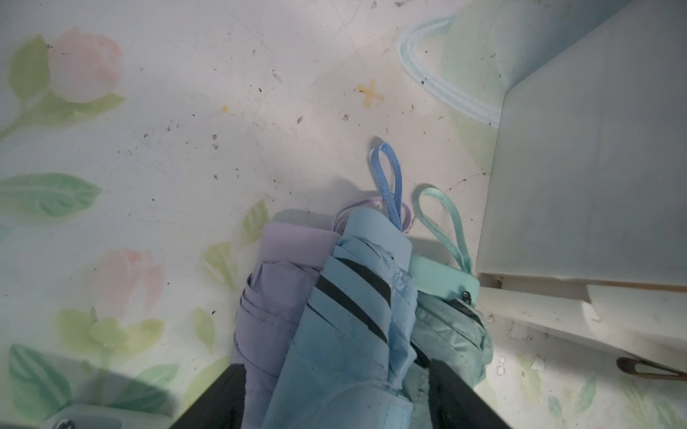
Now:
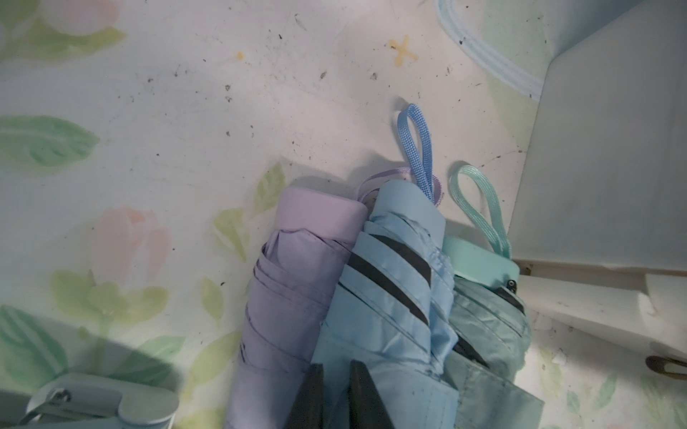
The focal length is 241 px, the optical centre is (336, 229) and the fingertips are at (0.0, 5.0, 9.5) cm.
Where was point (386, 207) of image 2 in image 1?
[351, 233]
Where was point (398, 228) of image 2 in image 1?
[360, 252]
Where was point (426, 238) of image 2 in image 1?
[389, 260]
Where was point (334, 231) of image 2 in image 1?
[311, 259]
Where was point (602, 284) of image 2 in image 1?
[557, 293]
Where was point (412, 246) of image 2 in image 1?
[373, 268]
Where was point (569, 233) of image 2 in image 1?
[528, 248]
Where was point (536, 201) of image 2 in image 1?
[500, 219]
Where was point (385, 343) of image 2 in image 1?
[345, 361]
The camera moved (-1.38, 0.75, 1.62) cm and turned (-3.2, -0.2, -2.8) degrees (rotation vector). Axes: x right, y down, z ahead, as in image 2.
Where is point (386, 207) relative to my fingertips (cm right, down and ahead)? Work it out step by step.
In image 1: (351, 233)
Lens distortion: small
Without the rotation = (351, 233) rotated by (3.2, 0.2, 2.8) degrees = (352, 220)
Shift in x = 352 - 386 = -34 px
Pixels from centre = 352 - 336 = 16 px
Depth = (focal length * move right - pixels from centre * move ahead) / shift = (241 * (-1.38) - 16 * 1.62) / (-34) = (-332.58 - 25.92) / (-34) = -358.5 / (-34) = 10.5 cm
Right of the camera = (x - centre x) * depth / focal length = (386 - 336) * 10.5 / 241 = 2.2 cm
Down from the camera = (y - centre y) * depth / focal length = (207 - 229) * 10.5 / 241 = -1.0 cm
From the fingertips = (right, down, depth) - fingertips = (2.2, -1.0, 10.5) - (0.0, 5.0, 9.5) = (2.2, -6.0, 1.0) cm
Between the fingers? no
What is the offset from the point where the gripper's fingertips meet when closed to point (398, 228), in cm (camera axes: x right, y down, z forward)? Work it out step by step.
In image 1: (360, 252)
Lens distortion: small
Without the rotation = (360, 252) rotated by (3.2, 0.2, 2.8) degrees = (360, 240)
Shift in x = 360 - 398 = -38 px
Pixels from centre = 360 - 336 = 24 px
Depth = (focal length * move right - pixels from centre * move ahead) / shift = (241 * (-1.38) - 24 * 1.62) / (-38) = (-332.58 - 38.88) / (-38) = -371.46 / (-38) = 9.8 cm
Right of the camera = (x - centre x) * depth / focal length = (398 - 336) * 9.8 / 241 = 2.5 cm
Down from the camera = (y - centre y) * depth / focal length = (228 - 229) * 9.8 / 241 = 0.0 cm
From the fingertips = (right, down, depth) - fingertips = (2.5, 0.0, 9.8) - (0.0, 5.0, 9.5) = (2.5, -5.0, 0.3) cm
Between the fingers? no
